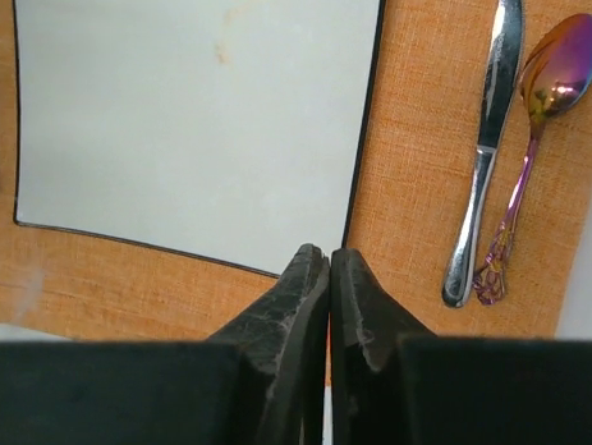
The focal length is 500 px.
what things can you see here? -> there's a white board with a black edge, a silver knife and a purple-sheened spoon on an orange-brown surface, plus the black gripper fingers.
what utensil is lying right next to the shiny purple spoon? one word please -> knife
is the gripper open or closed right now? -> the gripper looks closed, with its two black fingers together.
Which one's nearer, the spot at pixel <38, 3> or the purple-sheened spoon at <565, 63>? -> The purple-sheened spoon at <565, 63>.
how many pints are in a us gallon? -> there are 8 pints in a us gallon.
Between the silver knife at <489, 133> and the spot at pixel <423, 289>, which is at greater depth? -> The spot at pixel <423, 289>.
